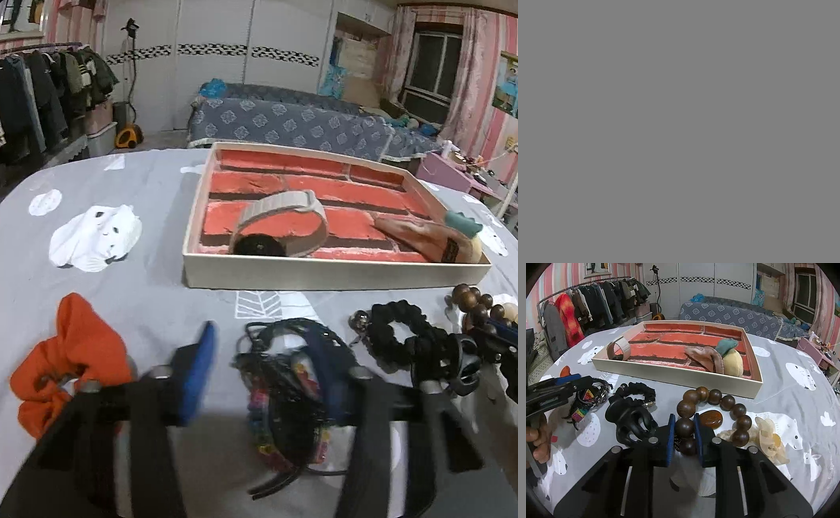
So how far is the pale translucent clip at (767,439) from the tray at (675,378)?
Somewhere around 5.7 inches.
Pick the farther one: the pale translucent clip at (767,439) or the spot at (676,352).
Farther: the spot at (676,352)
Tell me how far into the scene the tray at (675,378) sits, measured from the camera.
Its depth is about 7.1 inches.
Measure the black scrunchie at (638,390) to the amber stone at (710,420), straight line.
I get 4.3 inches.
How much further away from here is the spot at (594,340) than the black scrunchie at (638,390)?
Around 8.2 inches deeper.
